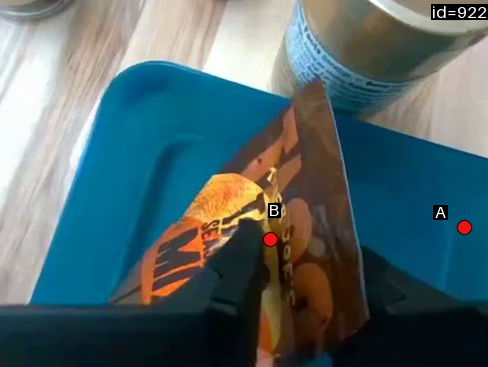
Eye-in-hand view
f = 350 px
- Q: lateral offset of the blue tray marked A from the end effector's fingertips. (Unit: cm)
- Roughly 10.9 cm right for the blue tray marked A.
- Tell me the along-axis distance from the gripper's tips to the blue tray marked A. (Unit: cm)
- 7.7 cm or so.
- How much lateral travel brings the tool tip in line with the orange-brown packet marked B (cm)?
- Maybe 0.5 cm left.
